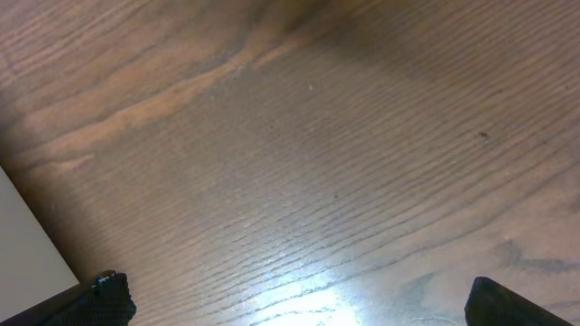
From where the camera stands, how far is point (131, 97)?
10.34 inches

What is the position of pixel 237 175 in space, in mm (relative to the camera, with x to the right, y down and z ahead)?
(-37, 9, 257)

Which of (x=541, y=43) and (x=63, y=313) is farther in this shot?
(x=541, y=43)

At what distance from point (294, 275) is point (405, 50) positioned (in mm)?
173

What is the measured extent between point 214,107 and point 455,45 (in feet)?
0.548

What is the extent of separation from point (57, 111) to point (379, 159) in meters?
0.241

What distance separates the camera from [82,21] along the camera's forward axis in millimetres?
263

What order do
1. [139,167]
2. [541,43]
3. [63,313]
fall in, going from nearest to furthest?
[63,313], [541,43], [139,167]

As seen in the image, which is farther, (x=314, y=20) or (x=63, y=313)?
(x=314, y=20)

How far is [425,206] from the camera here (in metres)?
0.241

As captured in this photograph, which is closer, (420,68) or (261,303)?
(420,68)

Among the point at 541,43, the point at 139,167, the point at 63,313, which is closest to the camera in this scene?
the point at 63,313

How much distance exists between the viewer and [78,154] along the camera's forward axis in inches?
10.68

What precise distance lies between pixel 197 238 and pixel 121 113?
108 millimetres

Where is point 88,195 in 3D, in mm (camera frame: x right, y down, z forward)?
(-154, 25, 273)

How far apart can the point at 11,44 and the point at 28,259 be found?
161 millimetres

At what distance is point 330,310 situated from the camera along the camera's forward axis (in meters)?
0.255

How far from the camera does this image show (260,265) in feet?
0.850

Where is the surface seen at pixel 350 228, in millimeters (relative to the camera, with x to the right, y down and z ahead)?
(42, 46, 249)

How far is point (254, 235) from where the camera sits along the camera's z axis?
25.8cm

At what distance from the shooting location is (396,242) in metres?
0.245

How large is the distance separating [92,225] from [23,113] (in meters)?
0.100

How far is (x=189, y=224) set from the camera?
0.264 m
